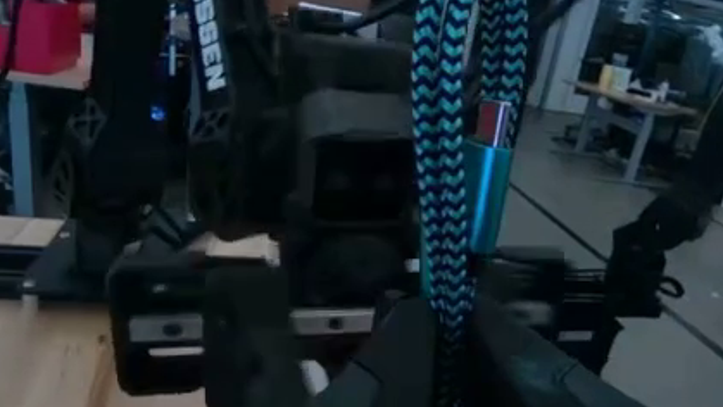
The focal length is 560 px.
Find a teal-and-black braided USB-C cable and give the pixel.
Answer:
(454,119)

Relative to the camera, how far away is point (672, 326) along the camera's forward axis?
2.497 meters

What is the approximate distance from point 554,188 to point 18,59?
3292mm

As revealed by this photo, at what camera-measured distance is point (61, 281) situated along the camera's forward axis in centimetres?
52.3

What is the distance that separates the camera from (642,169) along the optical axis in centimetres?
475.8

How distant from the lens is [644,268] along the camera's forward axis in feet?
2.141

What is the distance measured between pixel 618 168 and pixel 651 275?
15.539ft

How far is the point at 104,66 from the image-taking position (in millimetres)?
470

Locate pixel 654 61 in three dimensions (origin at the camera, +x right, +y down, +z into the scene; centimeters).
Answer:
(255.4, -124.0, 471.8)

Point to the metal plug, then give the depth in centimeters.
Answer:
(489,173), 11.9 centimeters

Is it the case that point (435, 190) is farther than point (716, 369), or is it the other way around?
point (716, 369)

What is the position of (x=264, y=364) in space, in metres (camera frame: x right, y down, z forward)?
(-0.032, 0.053, 0.185)

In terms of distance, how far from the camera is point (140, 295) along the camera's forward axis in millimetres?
231

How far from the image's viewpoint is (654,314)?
0.673m

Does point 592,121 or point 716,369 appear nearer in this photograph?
point 716,369

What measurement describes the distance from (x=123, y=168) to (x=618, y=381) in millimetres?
2017

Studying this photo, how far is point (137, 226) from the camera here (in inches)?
21.63

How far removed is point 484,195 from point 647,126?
5.131 meters

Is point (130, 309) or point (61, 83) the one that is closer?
point (130, 309)
